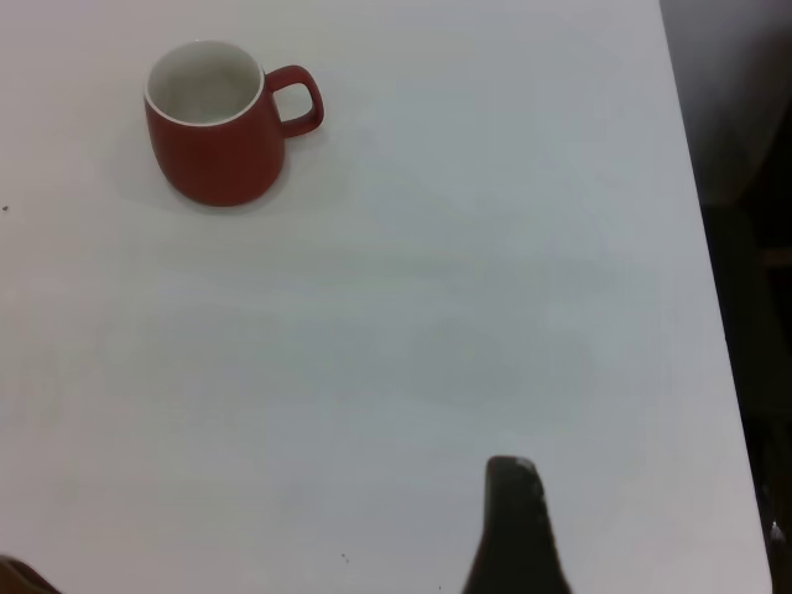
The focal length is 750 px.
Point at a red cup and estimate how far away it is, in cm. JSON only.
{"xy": [218, 133], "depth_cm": 49.3}
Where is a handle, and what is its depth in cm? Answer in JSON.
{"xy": [285, 77], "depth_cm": 54.3}
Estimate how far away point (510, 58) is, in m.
0.626
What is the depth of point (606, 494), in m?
0.456
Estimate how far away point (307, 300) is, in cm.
51.8
